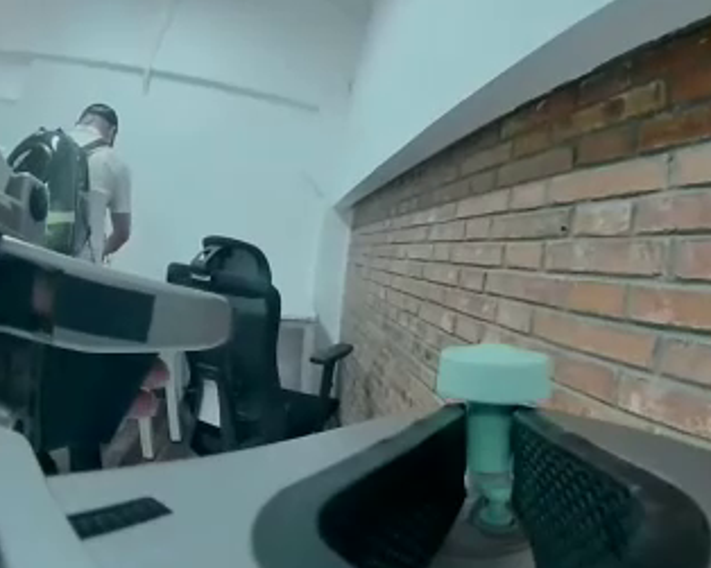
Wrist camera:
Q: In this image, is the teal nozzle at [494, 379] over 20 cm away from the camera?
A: no
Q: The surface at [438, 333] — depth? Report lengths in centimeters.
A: 91.3 cm
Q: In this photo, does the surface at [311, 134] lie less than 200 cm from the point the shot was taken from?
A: no
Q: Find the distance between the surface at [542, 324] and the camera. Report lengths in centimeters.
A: 51.2 cm
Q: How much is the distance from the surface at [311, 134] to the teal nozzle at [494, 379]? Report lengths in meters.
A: 2.600 m
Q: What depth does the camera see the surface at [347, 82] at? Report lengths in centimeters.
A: 244.2 cm
